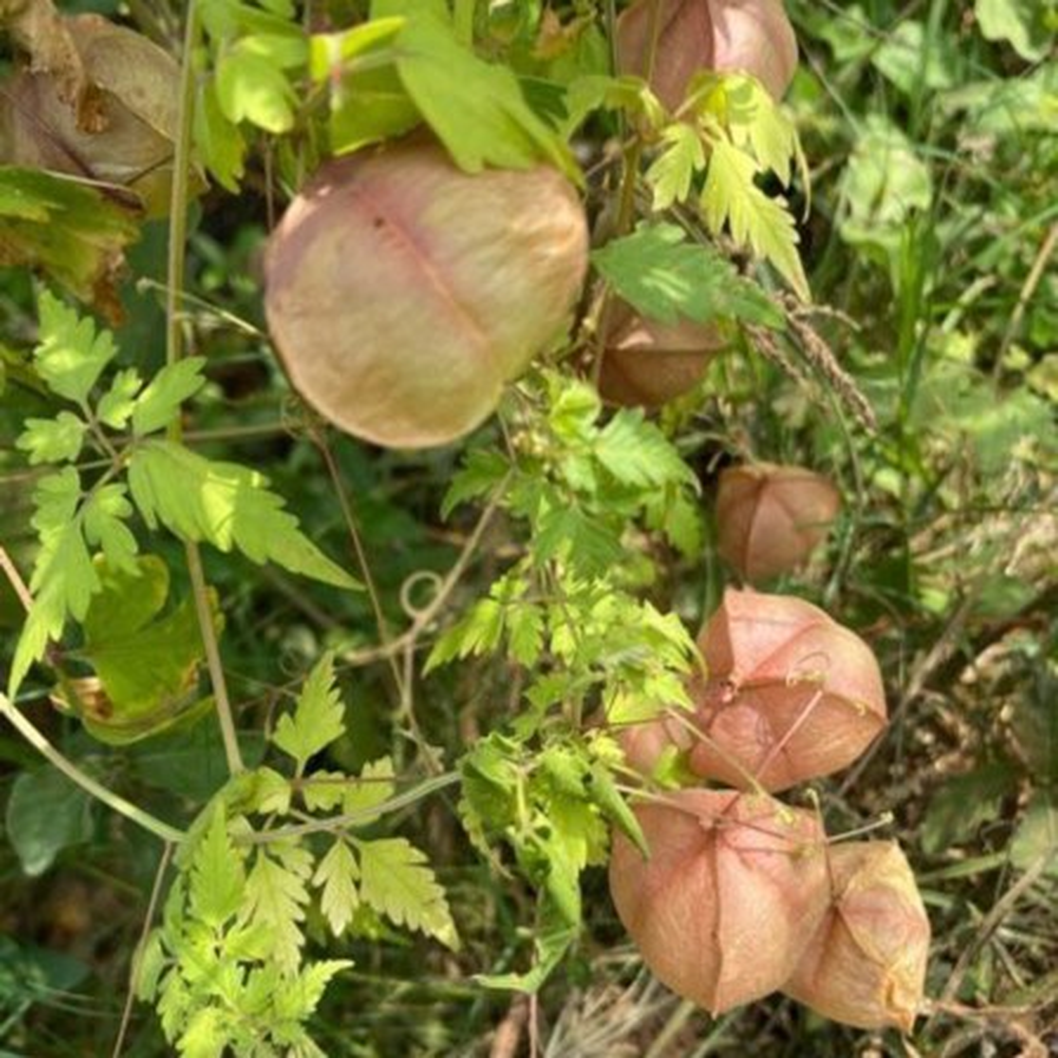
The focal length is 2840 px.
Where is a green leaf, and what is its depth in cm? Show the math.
Pixel: (223, 508)
Edge pixels: (131, 459), (355, 582)
Size in the image = sqrt((355 - 131)^2 + (582 - 459)^2) = 256 px
Actual size: about 3.1 cm
Depth = focal length * actual size / size in the image = 2840 * 3.1 / 256 = 34.4 cm
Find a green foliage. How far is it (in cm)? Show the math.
Pixel: (681, 279)
Edge pixels: (596, 251), (782, 317)
Size in the image = sqrt((782 - 596)^2 + (317 - 251)^2) = 197 px
Actual size: about 2.5 cm
Depth = focal length * actual size / size in the image = 2840 * 2.5 / 197 = 36.0 cm
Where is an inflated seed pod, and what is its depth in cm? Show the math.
Pixel: (421, 289)
Edge pixels: (284, 364), (579, 201)
Size in the image = sqrt((579 - 284)^2 + (364 - 201)^2) = 337 px
Actual size: about 3.7 cm
Depth = focal length * actual size / size in the image = 2840 * 3.7 / 337 = 31.2 cm
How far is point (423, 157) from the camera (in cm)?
32.0
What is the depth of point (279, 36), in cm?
32.5
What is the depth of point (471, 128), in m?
0.311
